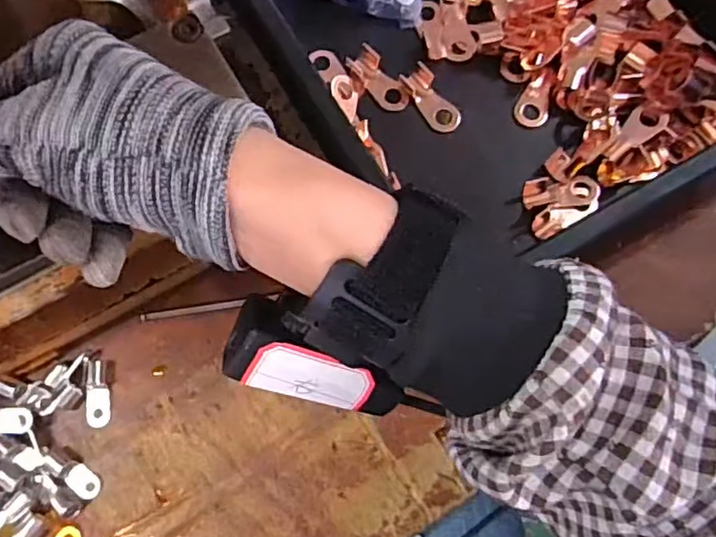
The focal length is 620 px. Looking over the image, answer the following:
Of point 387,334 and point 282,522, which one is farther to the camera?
point 282,522

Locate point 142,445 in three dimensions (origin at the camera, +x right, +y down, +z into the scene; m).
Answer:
(-0.113, 0.092, 0.309)

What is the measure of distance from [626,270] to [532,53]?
0.136 metres

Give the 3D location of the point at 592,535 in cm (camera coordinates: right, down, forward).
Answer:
(7.7, 8.9, 20.7)

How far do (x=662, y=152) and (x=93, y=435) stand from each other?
34.6cm

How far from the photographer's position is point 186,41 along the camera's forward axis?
288 mm

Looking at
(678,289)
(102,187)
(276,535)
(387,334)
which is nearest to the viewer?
(102,187)

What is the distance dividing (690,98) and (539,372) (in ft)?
0.824

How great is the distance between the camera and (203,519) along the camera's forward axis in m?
0.300

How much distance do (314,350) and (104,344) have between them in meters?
0.153

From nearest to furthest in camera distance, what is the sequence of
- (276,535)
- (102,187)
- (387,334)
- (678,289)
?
(102,187)
(387,334)
(276,535)
(678,289)

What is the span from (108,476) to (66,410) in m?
0.041

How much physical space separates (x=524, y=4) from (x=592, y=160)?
10.2cm

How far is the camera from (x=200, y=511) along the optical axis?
0.301 meters

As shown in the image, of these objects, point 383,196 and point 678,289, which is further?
point 678,289

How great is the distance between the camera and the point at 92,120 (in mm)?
175

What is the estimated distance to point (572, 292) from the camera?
0.200 m

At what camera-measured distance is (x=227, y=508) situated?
11.87 inches

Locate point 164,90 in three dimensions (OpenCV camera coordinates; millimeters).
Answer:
(-58, -52, 184)

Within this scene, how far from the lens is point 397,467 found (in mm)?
313

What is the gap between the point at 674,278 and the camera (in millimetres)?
355

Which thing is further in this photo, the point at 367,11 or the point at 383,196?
the point at 367,11

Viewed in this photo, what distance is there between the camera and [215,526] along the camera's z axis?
29.9 centimetres
